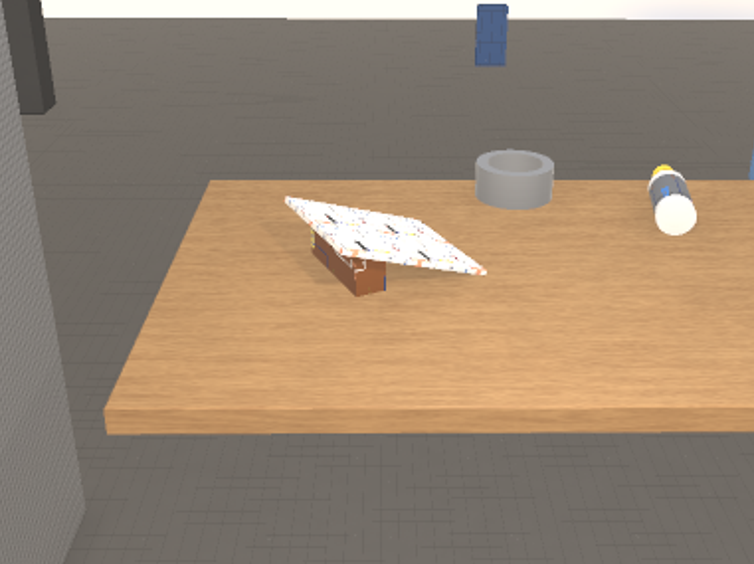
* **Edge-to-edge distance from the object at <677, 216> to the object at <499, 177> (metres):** 0.127
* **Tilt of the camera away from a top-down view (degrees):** 63
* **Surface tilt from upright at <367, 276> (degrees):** 0
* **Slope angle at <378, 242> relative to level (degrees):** 20
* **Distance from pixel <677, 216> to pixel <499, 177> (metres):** 0.232
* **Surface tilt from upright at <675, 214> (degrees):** 0
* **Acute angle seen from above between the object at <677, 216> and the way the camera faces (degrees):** 10
